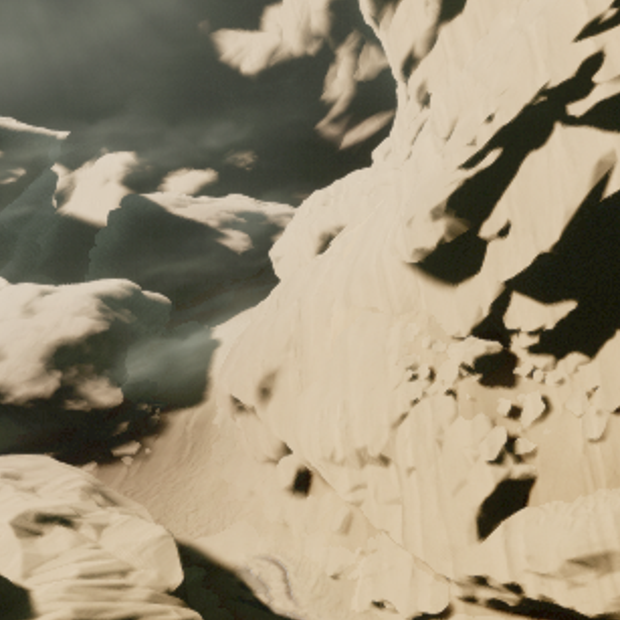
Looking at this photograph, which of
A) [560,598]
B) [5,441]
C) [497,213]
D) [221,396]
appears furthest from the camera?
[5,441]

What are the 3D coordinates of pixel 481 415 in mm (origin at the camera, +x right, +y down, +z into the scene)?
(4922, 3015, 17671)

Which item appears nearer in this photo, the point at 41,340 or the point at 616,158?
the point at 616,158

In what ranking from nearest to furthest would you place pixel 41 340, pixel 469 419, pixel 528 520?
pixel 528 520
pixel 469 419
pixel 41 340

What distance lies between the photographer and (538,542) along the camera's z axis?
1396 centimetres

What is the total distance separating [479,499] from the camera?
53.6 feet

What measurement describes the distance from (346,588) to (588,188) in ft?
43.6

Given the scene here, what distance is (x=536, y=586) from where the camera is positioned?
45.5ft

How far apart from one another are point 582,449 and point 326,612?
8949mm

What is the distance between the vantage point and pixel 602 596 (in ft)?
41.4

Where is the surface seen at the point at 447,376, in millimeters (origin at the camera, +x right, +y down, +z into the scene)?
(4194, 2052, 19034)

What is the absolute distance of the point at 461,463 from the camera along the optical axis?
673 inches

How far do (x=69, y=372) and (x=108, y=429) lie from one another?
3936 millimetres

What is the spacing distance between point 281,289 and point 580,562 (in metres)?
21.4

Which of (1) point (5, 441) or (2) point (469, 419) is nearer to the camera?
(2) point (469, 419)

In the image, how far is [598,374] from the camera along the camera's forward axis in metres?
16.1

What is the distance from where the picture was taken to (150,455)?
3062 centimetres

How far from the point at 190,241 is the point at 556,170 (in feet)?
136

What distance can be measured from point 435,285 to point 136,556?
12.3 meters

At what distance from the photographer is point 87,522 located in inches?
734

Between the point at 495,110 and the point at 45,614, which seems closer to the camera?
the point at 45,614

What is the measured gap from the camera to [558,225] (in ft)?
52.6

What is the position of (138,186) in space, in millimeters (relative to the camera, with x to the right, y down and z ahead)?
(-19431, -13785, 85090)
